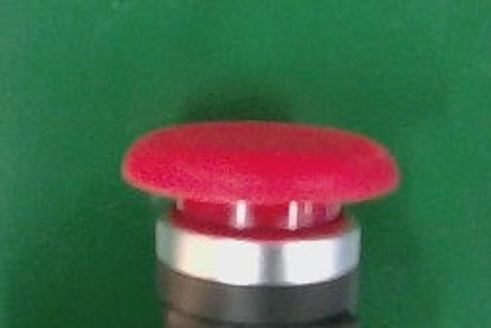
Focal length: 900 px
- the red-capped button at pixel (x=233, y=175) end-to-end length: 4.1 cm.
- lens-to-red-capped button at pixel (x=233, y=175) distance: 12.7 cm.
